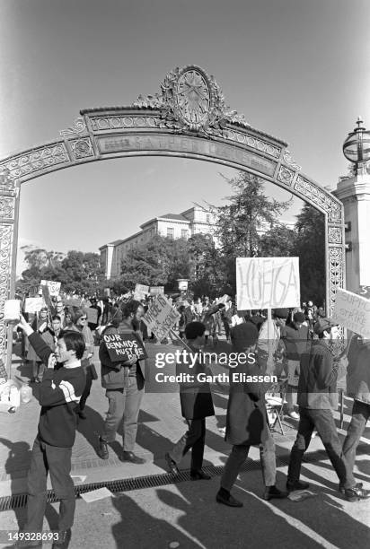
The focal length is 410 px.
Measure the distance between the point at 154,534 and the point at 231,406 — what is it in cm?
128

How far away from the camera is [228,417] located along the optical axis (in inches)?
160

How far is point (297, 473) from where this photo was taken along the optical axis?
165 inches

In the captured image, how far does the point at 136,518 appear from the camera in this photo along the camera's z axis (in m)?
3.68

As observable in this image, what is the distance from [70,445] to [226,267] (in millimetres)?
20916

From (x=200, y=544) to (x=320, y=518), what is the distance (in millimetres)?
1151

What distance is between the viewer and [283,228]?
2323 cm

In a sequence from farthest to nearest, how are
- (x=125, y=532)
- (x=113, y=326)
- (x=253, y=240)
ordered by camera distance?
1. (x=253, y=240)
2. (x=113, y=326)
3. (x=125, y=532)

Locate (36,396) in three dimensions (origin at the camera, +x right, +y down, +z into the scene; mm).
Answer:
(-2966, 2446, 8242)

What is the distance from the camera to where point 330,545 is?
10.7ft

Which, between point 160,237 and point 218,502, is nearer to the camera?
point 218,502

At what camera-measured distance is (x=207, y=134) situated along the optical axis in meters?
9.27

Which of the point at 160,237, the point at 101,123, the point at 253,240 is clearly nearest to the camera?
the point at 101,123

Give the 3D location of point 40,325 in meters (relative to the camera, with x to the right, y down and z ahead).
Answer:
(-3.44, 1.21, 9.84)

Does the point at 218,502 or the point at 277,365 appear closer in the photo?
the point at 218,502

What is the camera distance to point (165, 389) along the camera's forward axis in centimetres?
796

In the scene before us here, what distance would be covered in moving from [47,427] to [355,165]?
8.92 metres

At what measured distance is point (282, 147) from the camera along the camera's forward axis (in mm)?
9875

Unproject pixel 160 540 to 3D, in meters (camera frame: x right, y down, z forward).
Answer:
(-0.20, 2.15, 3.34)

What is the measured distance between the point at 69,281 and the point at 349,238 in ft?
190

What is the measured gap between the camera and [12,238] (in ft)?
26.0

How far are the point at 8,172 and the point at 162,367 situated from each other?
5005mm

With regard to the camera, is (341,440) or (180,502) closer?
(180,502)
